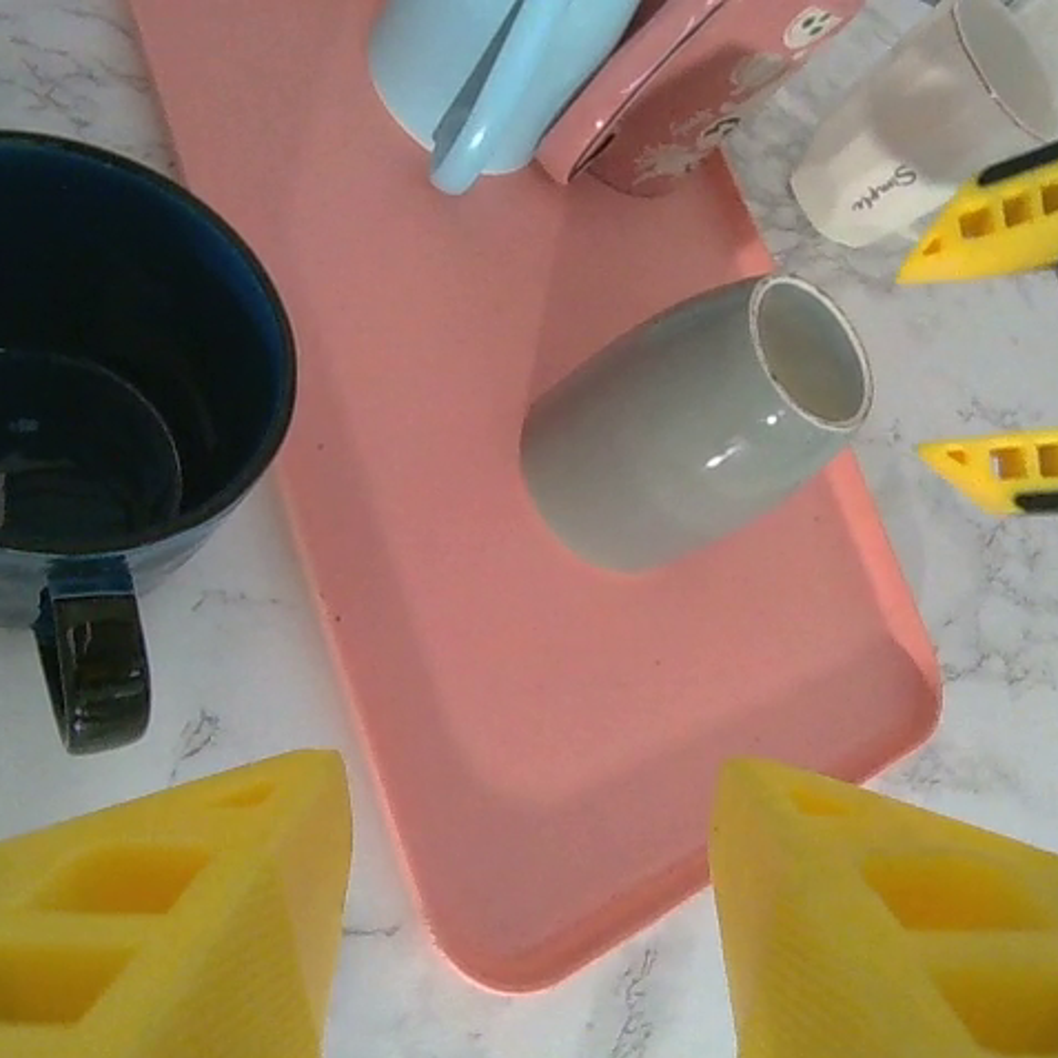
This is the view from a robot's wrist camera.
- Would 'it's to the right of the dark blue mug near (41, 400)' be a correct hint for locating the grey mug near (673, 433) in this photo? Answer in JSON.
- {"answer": "yes"}
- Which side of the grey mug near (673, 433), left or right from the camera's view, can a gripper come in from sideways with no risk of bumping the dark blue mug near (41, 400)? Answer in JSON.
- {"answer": "right"}
